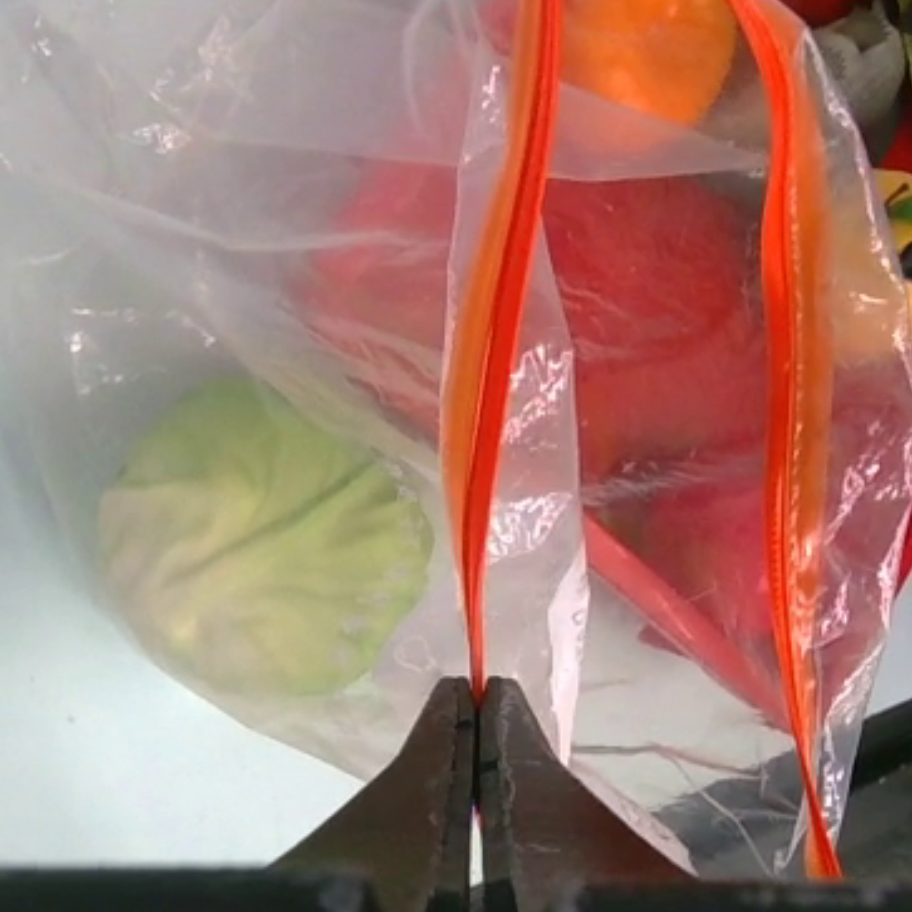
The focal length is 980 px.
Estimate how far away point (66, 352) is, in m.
0.303
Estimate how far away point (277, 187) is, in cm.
31.8
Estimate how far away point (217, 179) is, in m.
0.315
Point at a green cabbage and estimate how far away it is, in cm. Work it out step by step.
Position in the image: (265, 543)
Endpoints: (128, 463), (387, 636)
Size in pixels = √((387 - 128)² + (636 - 463)²) = 311 px
Real size ≈ 10.1 cm
Distance from the camera = focal length × real size / size in pixels = 980 × 10.1 / 311 = 31.8 cm
